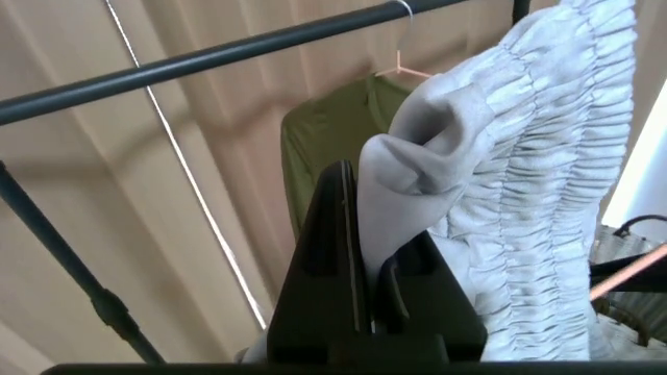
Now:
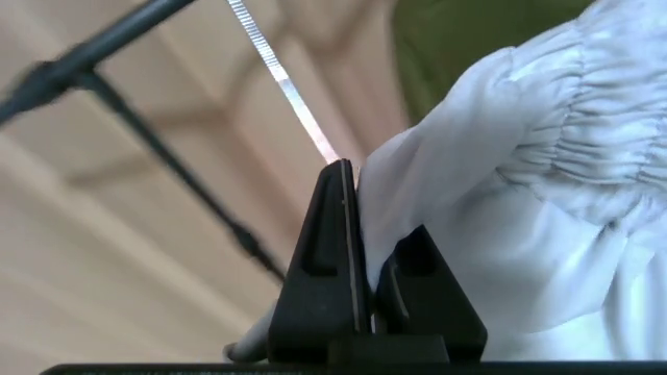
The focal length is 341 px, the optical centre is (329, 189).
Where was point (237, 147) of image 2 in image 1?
[119, 206]
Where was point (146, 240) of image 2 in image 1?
out of view
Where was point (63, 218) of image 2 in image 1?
out of view
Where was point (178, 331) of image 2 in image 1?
out of view
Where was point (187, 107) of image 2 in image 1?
[70, 162]
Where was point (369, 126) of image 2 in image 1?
[256, 203]
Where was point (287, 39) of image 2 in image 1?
[190, 120]
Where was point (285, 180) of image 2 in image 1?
[165, 242]
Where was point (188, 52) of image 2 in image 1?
[84, 112]
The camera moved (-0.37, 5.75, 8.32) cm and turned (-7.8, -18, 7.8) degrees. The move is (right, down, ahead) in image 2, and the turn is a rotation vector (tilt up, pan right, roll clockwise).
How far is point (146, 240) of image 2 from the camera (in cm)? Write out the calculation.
Same point in image 1: out of view, so can't triangulate
Depth by eye ~ 75.7 cm
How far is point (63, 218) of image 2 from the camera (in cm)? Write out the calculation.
Same point in image 1: out of view, so can't triangulate
Depth by eye ~ 69.6 cm
